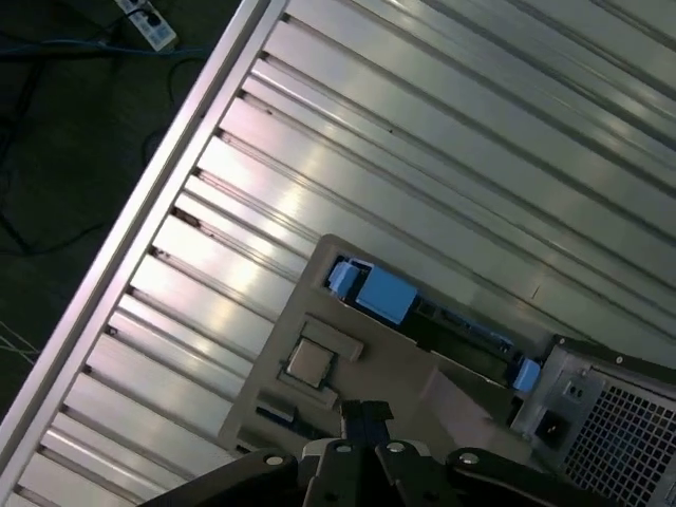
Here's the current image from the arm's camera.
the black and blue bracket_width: 2.5cm
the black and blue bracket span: 11.8cm
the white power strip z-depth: 117.0cm
